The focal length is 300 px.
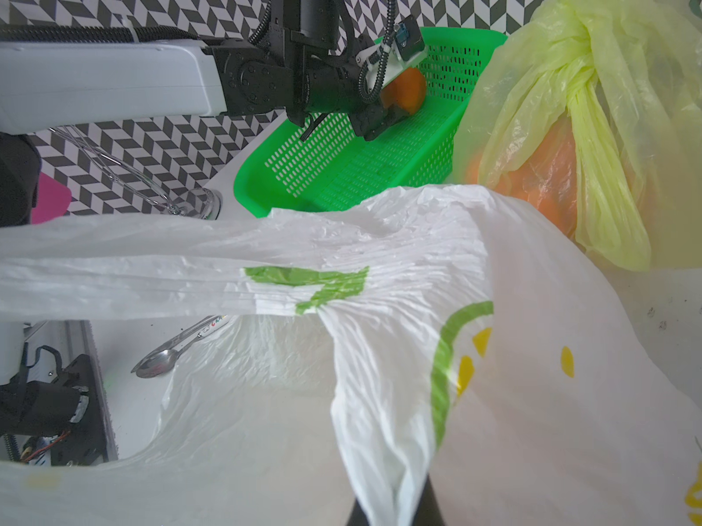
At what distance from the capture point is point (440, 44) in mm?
447

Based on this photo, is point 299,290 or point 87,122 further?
point 87,122

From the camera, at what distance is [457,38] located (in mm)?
420

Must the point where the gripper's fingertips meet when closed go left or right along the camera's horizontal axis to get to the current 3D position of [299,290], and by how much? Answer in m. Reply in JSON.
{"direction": "left", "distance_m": 0.028}

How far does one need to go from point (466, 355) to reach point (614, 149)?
0.674 feet

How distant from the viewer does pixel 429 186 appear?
154 millimetres

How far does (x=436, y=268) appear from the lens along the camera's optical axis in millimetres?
105

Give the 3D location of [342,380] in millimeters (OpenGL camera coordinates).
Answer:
(-2, -33, -86)

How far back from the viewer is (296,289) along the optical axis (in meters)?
0.11

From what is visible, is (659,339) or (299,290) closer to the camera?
(299,290)

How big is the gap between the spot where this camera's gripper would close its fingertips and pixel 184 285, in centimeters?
8.6

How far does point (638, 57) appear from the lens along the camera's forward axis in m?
0.18

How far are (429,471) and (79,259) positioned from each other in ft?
0.41

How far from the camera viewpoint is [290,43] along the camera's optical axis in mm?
338

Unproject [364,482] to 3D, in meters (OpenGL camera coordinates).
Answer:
(0.003, -0.048, -0.067)

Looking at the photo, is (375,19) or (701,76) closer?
(701,76)

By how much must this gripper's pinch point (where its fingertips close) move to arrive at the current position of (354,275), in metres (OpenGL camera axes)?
(-0.007, 0.050, -0.022)

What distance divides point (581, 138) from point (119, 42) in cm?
37.7

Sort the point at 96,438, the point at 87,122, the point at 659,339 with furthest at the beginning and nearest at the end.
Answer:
the point at 96,438
the point at 87,122
the point at 659,339

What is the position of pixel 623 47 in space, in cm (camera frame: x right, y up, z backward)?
(17.7, 13.1, -18.2)

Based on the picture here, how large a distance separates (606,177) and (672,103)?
0.181 feet

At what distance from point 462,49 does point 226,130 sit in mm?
531

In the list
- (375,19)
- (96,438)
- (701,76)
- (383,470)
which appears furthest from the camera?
(375,19)

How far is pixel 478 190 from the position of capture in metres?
0.14

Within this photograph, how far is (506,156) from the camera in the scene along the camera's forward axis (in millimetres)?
242

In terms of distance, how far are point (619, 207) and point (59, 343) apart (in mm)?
832

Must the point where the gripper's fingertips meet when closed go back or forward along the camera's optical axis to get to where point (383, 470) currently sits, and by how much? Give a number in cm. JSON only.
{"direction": "back", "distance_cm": 2.4}
